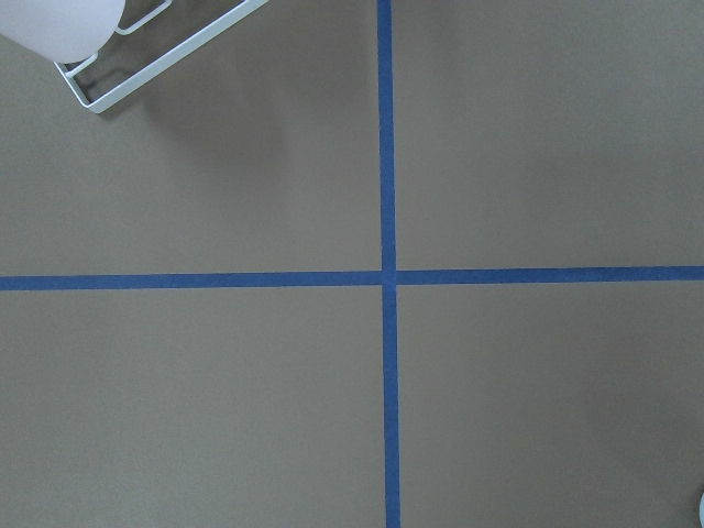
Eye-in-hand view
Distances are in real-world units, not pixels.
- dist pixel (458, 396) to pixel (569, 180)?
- I get 166 millimetres.
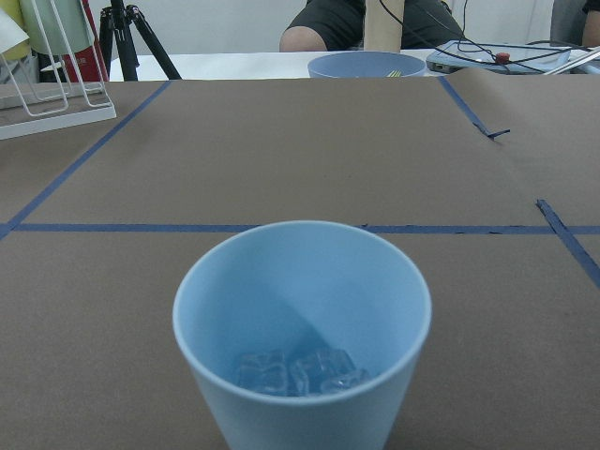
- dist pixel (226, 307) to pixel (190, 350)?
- I get 36 millimetres.
